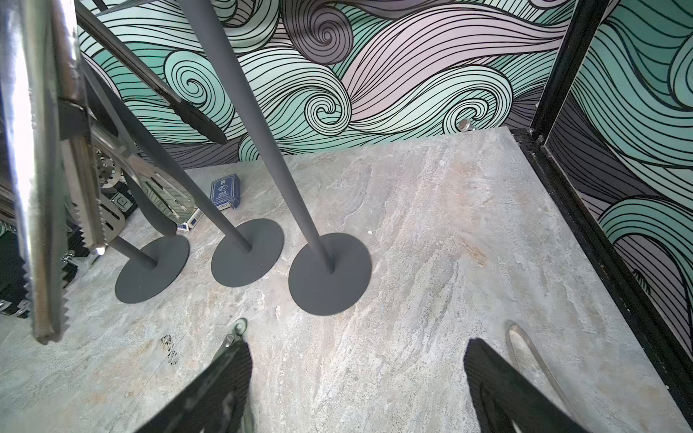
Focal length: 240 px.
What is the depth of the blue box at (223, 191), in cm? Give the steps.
Real size ≈ 7.2 cm
Endpoints: (210, 191), (239, 191)
Size in the image = 239 - 210 = 29 px
Distance from the camera = focal length × real size / size in the image = 240 × 7.2 / 29 = 59.6 cm
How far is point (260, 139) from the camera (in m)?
0.228
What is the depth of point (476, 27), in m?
0.444
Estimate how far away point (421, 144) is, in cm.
58.7
